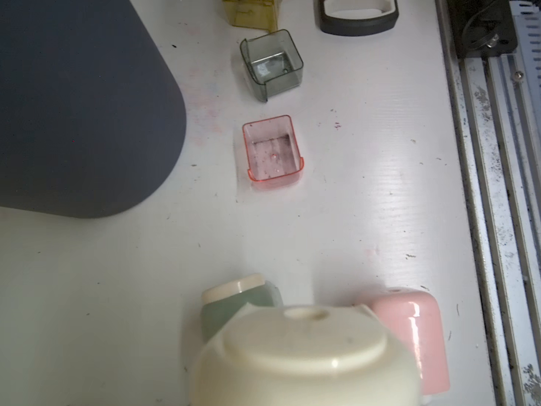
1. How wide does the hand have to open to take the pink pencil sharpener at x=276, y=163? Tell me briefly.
Approximately 6 centimetres.
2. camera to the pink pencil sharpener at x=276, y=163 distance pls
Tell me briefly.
27 centimetres from the camera.
